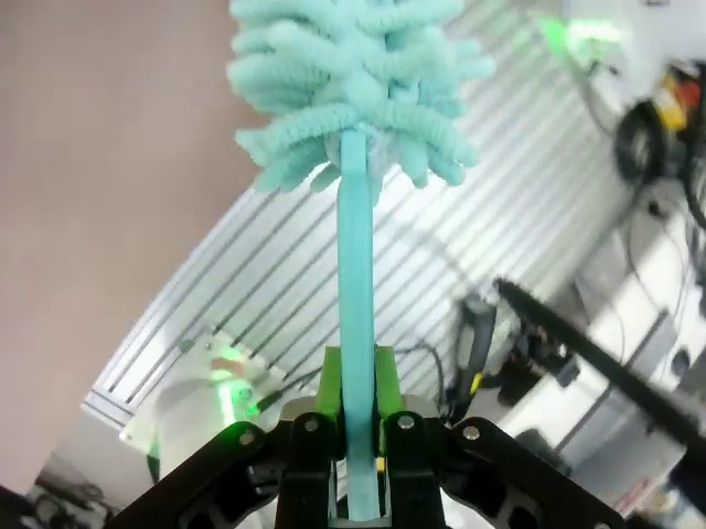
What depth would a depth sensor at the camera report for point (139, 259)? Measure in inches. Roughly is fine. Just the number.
11
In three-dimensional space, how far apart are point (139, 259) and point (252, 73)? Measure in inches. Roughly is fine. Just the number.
8
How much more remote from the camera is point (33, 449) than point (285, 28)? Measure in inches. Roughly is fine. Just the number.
7
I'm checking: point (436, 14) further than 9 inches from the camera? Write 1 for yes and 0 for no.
0
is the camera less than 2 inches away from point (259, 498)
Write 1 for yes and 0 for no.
0
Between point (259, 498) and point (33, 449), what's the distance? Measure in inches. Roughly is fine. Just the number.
13
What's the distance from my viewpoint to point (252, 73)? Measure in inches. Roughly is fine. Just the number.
4
